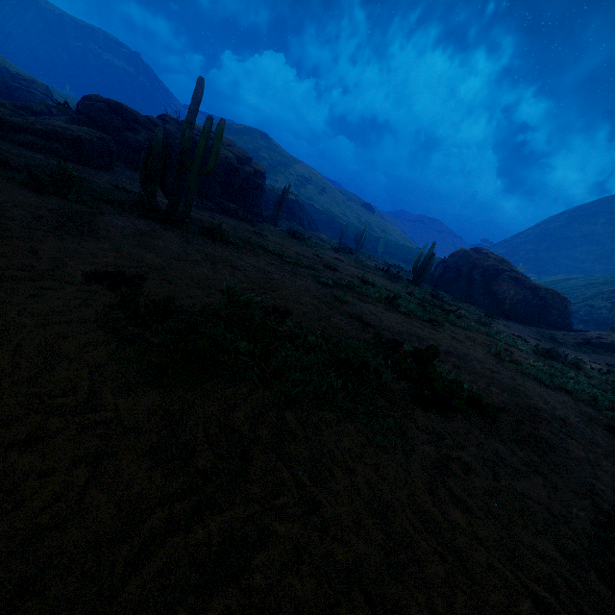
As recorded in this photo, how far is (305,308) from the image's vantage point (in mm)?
5586

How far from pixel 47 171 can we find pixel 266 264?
261 inches

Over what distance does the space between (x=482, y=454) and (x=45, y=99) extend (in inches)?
1904

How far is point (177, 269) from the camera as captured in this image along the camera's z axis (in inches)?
198

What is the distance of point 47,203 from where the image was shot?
19.1 feet

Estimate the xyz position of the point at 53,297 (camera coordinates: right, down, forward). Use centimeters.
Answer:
(-231, -9, 280)

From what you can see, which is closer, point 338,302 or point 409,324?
point 338,302

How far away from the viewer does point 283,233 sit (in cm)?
2033

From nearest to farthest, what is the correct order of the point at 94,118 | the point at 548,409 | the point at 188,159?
1. the point at 548,409
2. the point at 188,159
3. the point at 94,118

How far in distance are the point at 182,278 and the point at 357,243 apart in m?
38.7

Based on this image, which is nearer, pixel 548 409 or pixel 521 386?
pixel 548 409

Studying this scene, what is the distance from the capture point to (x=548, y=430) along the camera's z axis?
173 inches

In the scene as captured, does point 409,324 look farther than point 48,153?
No

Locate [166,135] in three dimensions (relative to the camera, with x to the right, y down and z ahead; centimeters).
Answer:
(-914, -1120, 1997)

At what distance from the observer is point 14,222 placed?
4.22 m

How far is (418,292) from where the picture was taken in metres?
15.7

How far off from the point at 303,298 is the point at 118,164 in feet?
52.0

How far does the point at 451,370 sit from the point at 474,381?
429 millimetres

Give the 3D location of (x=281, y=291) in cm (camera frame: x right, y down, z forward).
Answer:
(-53, -32, 615)

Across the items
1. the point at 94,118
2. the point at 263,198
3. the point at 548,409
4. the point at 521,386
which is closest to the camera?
the point at 548,409

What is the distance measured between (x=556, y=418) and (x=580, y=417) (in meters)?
1.08

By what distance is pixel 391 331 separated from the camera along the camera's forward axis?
6.41 metres

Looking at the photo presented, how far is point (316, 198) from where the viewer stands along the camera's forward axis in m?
72.1
